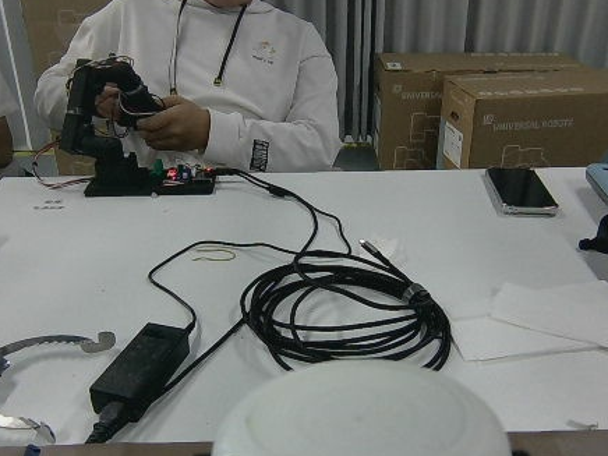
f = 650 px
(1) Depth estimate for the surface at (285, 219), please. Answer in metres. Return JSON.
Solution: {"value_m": 0.926}
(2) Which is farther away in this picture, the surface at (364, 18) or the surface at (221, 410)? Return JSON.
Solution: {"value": "surface at (364, 18)"}
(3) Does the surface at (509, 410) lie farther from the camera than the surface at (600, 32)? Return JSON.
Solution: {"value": false}
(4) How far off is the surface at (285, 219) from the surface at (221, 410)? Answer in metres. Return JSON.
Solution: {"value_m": 0.396}
